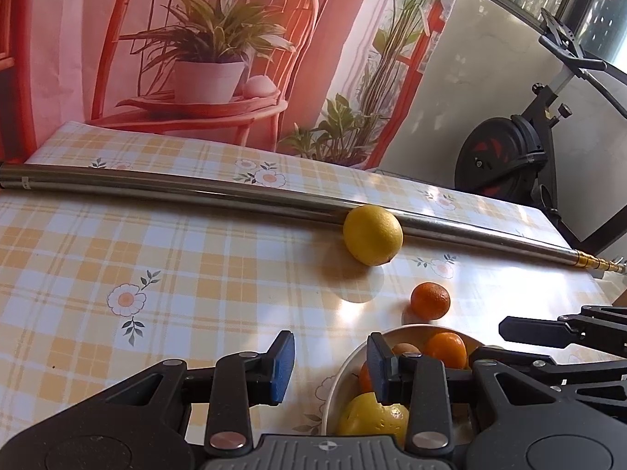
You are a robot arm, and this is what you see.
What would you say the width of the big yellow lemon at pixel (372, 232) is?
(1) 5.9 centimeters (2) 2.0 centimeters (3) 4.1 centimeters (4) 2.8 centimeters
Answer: 1
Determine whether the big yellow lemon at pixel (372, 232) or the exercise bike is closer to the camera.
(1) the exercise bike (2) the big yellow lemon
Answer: 2
